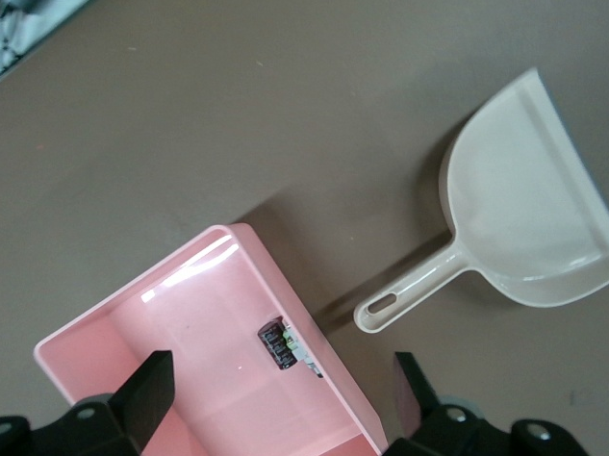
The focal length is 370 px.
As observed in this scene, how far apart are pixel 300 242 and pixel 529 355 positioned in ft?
0.980

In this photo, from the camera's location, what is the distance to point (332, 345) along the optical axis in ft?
1.461

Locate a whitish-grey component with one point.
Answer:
(304, 355)

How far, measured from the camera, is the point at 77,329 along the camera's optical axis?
42.0 centimetres

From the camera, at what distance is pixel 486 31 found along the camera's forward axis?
1.314 feet

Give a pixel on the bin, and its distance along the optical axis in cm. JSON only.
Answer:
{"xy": [180, 326], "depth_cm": 45.6}

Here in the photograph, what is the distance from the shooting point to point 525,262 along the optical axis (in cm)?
41.8

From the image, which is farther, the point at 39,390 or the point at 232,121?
the point at 39,390

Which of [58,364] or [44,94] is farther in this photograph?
[44,94]

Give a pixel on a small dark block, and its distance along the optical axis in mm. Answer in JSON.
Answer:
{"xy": [273, 342], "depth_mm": 433}

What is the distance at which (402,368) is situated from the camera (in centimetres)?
13.4

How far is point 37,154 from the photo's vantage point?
17.68 inches

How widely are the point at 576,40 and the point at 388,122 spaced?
21.4 cm

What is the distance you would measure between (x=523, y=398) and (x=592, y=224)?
0.710ft

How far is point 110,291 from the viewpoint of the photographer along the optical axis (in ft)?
1.507

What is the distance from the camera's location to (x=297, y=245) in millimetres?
437

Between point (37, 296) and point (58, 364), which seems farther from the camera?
point (37, 296)

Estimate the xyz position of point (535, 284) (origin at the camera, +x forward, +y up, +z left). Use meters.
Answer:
(0.417, -0.064, -0.262)

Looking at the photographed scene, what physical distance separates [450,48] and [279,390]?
0.440 meters

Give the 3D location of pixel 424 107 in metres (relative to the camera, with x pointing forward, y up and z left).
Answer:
(0.412, 0.134, -0.133)
